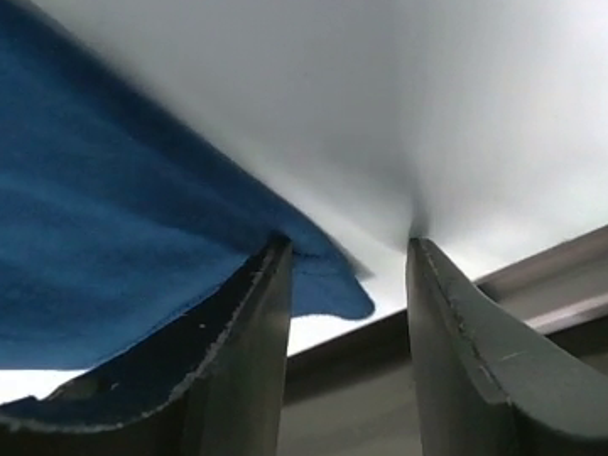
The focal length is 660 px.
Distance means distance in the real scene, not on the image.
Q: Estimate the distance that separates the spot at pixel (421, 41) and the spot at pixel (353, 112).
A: 1.7 cm
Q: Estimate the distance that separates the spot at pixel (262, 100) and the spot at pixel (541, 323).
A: 10.2 cm
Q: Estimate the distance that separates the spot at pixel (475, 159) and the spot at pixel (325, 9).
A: 4.1 cm
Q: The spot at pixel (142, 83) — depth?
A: 10.4 cm
